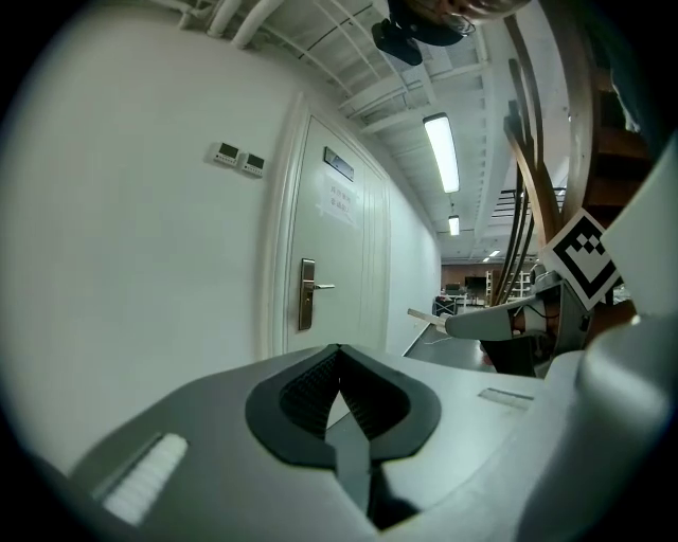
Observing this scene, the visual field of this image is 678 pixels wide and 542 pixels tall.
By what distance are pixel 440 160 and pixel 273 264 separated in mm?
1670

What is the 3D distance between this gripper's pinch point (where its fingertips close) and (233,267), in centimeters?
51.1

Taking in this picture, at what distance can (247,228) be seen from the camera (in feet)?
1.658

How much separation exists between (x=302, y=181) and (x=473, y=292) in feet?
17.744

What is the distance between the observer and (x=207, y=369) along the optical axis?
0.378 meters

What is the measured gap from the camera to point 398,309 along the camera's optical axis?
1.615 m

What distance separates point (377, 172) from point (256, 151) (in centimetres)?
109.0

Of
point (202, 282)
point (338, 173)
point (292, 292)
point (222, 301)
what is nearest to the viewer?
point (202, 282)

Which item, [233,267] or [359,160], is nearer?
[233,267]

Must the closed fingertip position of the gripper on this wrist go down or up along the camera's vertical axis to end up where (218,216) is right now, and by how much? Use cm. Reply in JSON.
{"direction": "up", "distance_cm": 22.0}

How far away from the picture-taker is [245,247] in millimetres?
503

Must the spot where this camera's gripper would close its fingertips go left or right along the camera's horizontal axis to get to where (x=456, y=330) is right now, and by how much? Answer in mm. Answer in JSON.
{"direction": "right", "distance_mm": 117}

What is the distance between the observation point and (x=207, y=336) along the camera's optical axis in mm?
395

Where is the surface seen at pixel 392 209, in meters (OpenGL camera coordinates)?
(0.533, 0.594, -1.497)

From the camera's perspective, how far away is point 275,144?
55.8cm

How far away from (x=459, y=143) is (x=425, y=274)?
6.723ft

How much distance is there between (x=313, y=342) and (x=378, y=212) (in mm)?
1074

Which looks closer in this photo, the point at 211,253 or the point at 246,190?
the point at 211,253

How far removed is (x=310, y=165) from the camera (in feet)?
2.363

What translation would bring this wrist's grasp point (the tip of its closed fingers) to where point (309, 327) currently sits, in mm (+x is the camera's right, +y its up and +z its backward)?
(-145, -227, -613)

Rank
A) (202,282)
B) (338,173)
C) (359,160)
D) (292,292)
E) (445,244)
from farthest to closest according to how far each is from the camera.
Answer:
(445,244) > (359,160) > (338,173) > (292,292) > (202,282)

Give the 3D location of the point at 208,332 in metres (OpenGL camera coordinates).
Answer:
(-0.409, -0.202, -0.399)

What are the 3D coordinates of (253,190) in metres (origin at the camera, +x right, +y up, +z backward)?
(-0.312, 0.288, -0.512)

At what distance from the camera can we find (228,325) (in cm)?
45.1

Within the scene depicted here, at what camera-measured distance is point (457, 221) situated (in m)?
2.426

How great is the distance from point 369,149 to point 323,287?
1.247m

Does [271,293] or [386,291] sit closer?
[271,293]
